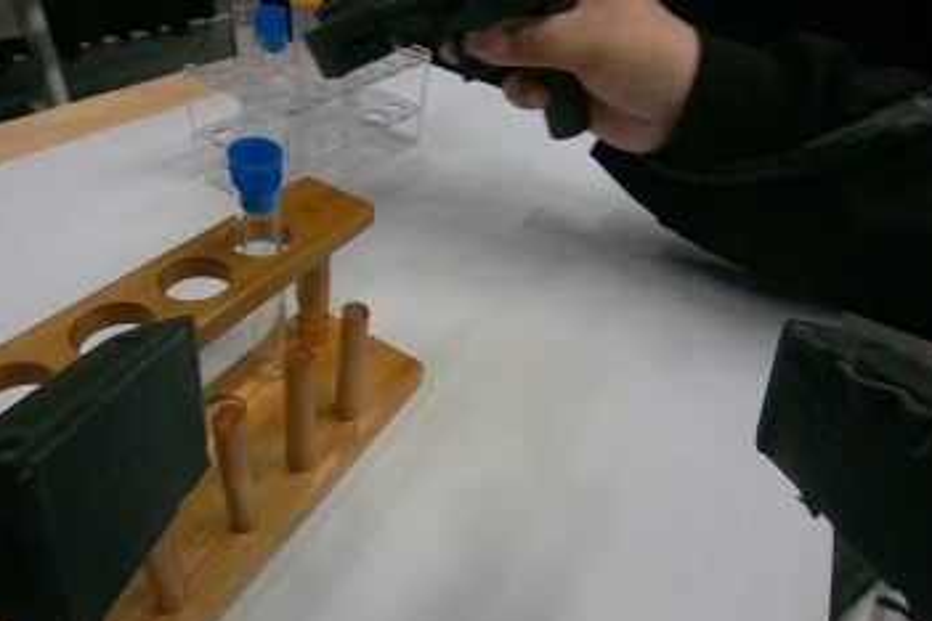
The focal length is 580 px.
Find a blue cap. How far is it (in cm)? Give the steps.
Location: (253, 152)
Endpoints: (254, 136), (254, 213)
Span in pixels = 213 − 136 = 77 px
True span ≈ 2.3 cm
Depth = focal length × true span / span in pixels = 580 × 2.3 / 77 = 17.3 cm
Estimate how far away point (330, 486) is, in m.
0.224
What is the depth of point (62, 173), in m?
0.370
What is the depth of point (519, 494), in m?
0.236
